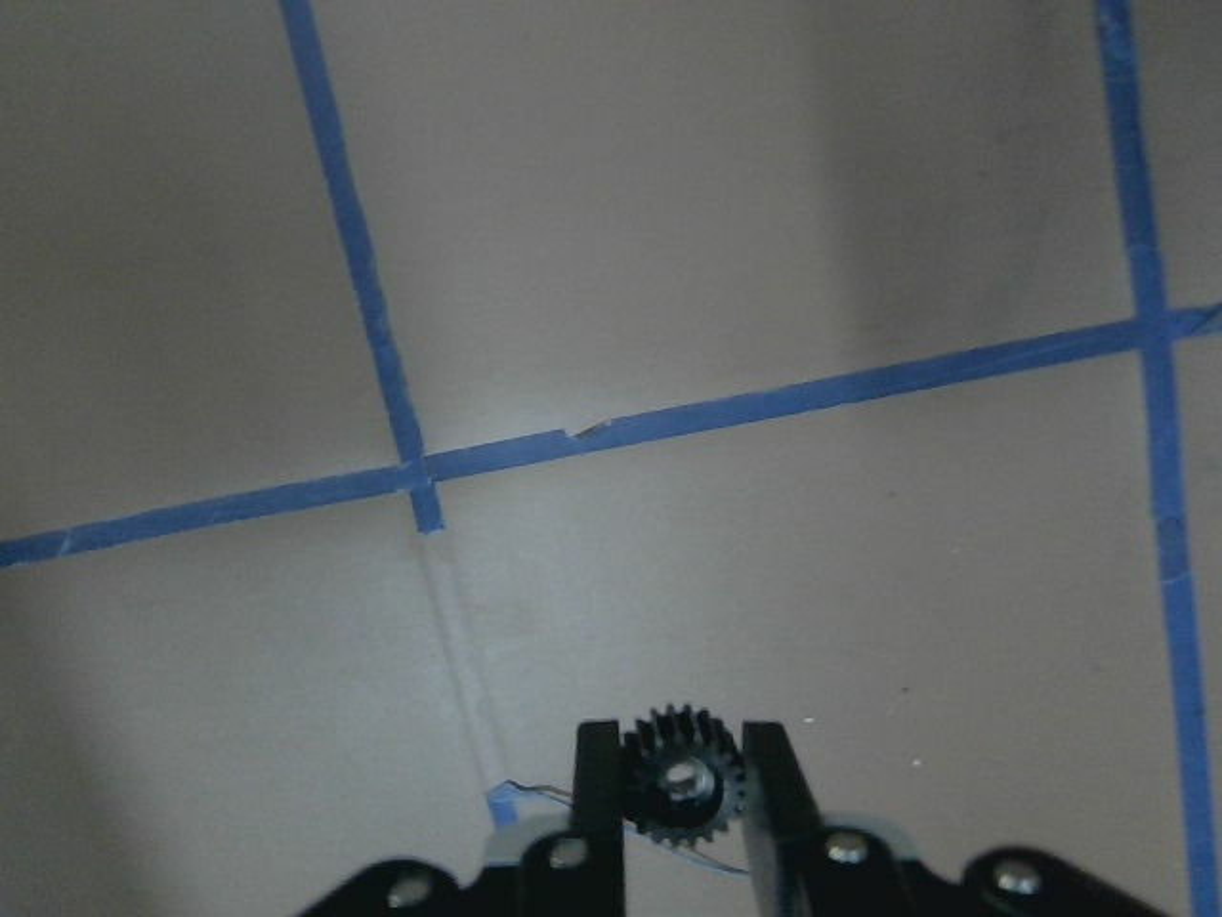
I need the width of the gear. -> 18 mm
